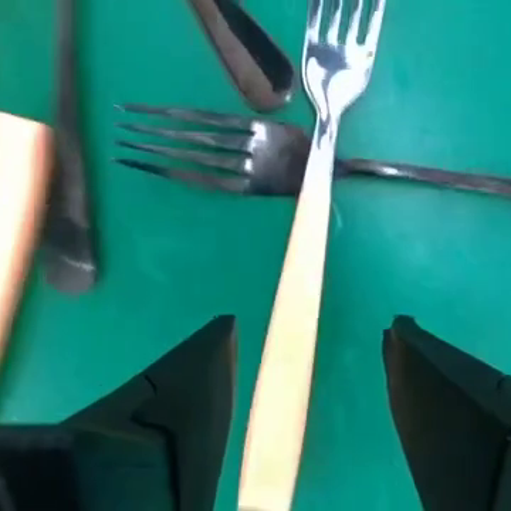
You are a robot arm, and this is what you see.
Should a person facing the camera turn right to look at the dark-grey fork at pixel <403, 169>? no
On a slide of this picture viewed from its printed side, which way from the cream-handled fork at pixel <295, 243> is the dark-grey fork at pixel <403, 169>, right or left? right
